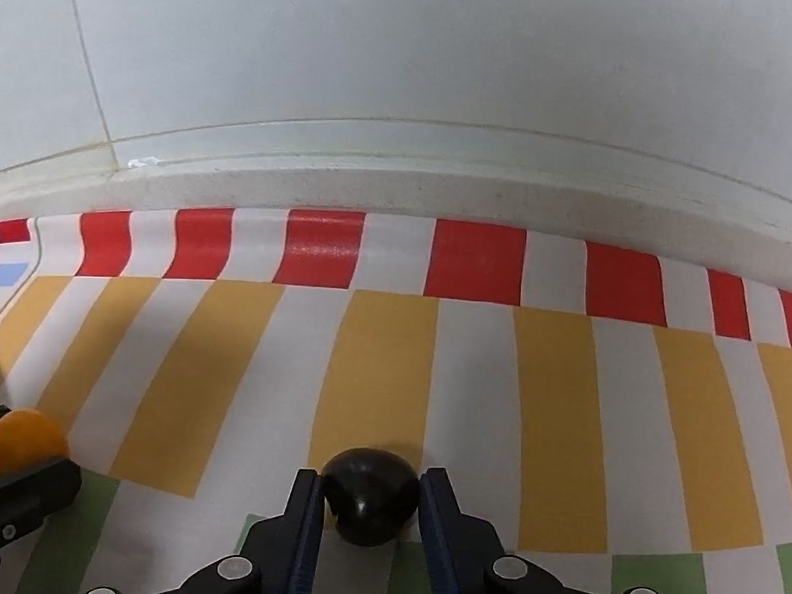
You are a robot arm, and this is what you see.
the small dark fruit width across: 2.5 cm
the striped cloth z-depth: 14.2 cm
